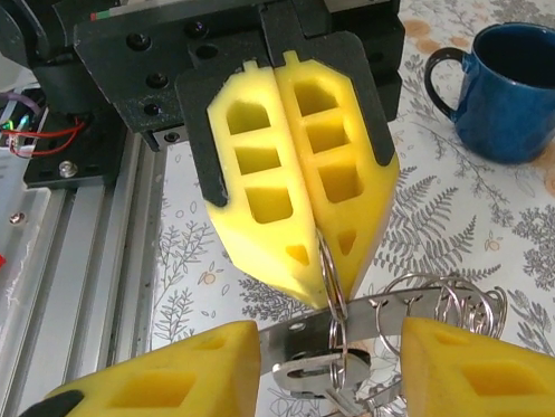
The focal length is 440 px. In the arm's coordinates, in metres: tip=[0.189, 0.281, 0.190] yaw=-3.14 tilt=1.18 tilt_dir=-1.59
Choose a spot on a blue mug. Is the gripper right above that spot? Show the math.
Blue mug: pixel (527, 70)
Where the gripper would land: (328, 367)
Gap right in the image ~ 0.181 m
Gap up in the image ~ 0.282 m
Image right, in the arm's axes = (cos(yaw), sin(yaw)) = (cos(-3.14), sin(-3.14)) = (-1.000, -0.002)
Image up, in the arm's axes = (-sin(yaw), cos(yaw)) = (0.002, -1.000)
Move = gap right * image right + gap up * image up = 0.181 * (-1.000, -0.002) + 0.282 * (0.002, -1.000) = (-0.180, -0.282) m
Target = tip + move = (0.189, 0.281) + (-0.180, -0.282) = (0.009, -0.001) m
Length of the move = sqrt((-0.180)**2 + (-0.282)**2) = 0.335 m
Lined up (within 0.02 m)? 0.335 >= 0.02, so no
